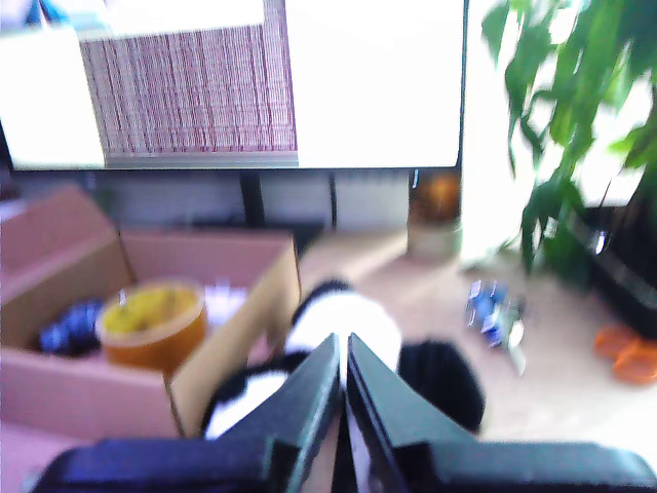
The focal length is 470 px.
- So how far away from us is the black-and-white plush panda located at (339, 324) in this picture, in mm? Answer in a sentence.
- From where the picture was taken, the black-and-white plush panda located at (339, 324) is about 325 mm away.
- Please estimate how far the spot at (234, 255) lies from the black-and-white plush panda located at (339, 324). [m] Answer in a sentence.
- The actual distance between the spot at (234, 255) and the black-and-white plush panda located at (339, 324) is close to 0.190 m.
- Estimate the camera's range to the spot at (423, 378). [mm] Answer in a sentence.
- From where the picture was taken, the spot at (423, 378) is about 317 mm away.
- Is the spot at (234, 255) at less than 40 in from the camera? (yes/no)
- Yes.
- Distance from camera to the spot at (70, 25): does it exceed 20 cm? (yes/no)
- Yes.
